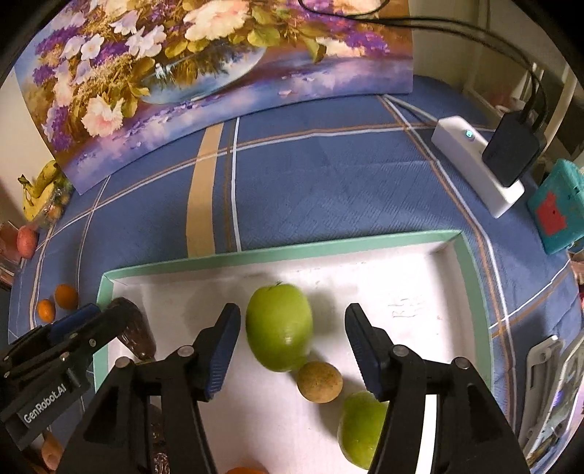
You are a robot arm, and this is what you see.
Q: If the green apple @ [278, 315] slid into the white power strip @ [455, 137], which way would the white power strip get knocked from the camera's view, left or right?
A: Right
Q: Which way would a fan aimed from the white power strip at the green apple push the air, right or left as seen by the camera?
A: Left
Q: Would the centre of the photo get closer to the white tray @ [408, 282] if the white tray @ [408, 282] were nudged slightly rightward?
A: No
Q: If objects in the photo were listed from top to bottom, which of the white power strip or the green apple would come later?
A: The green apple
